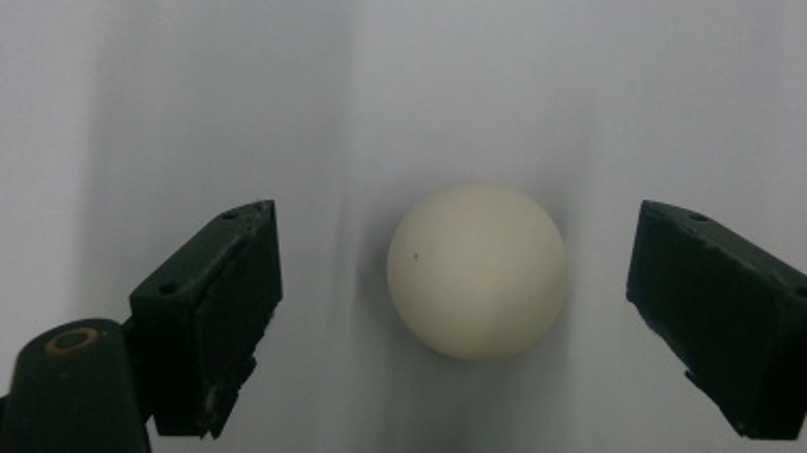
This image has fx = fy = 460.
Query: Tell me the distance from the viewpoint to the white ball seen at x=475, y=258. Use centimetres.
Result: About 9.0 centimetres.
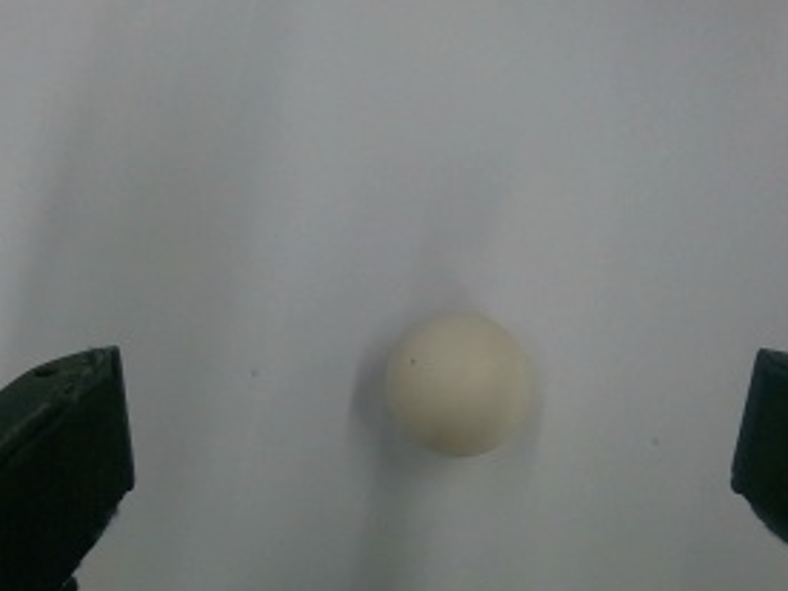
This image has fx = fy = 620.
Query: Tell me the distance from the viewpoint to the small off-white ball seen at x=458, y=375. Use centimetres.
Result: About 15.7 centimetres.
